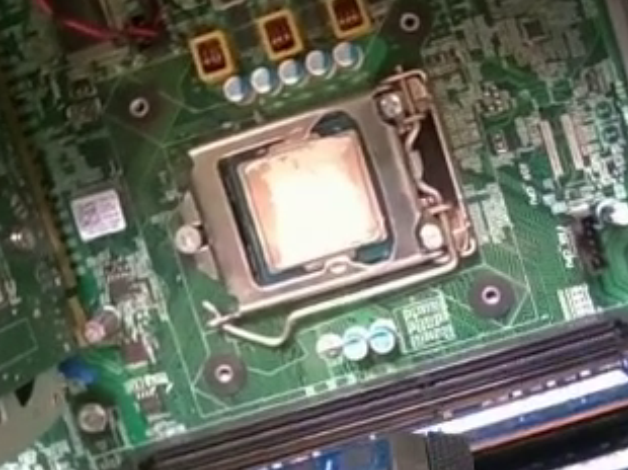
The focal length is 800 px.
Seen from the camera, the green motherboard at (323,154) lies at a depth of 21 cm.
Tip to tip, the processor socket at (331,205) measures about 7 cm.
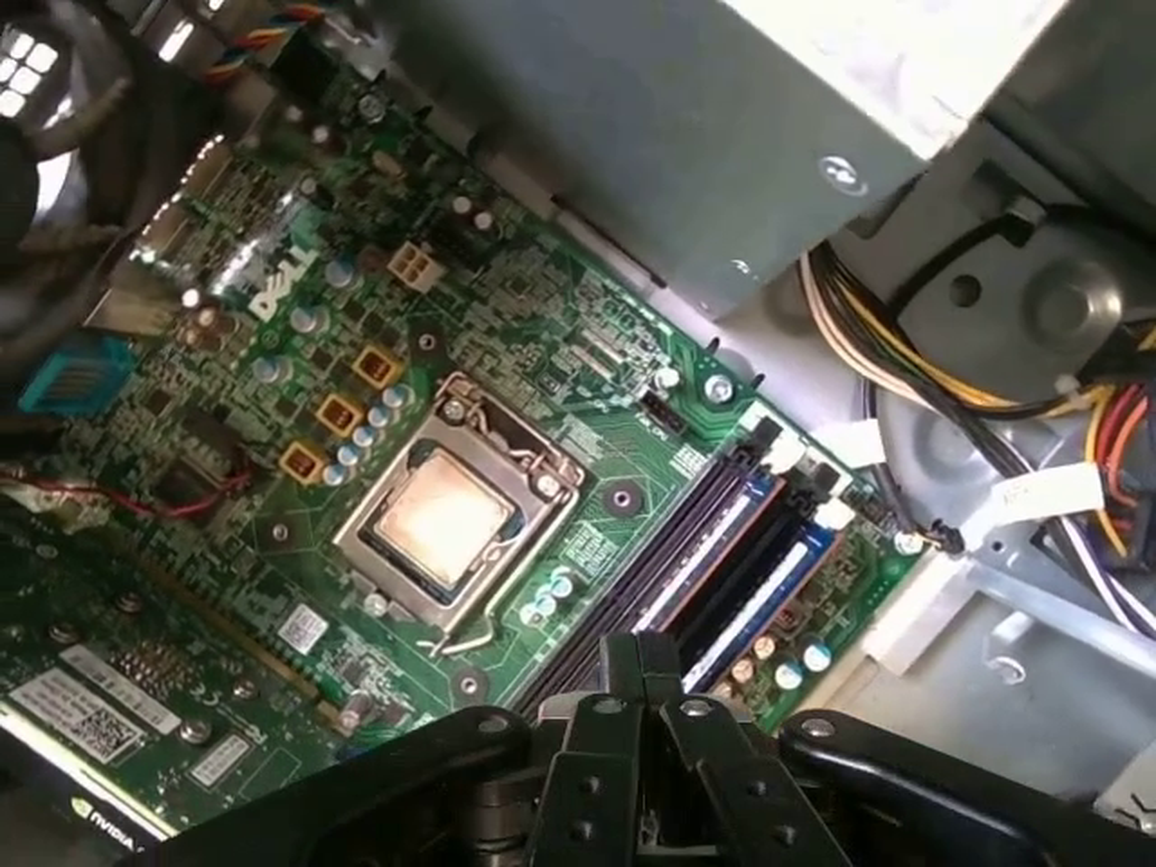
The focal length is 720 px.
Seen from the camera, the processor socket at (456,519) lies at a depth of 21 cm.
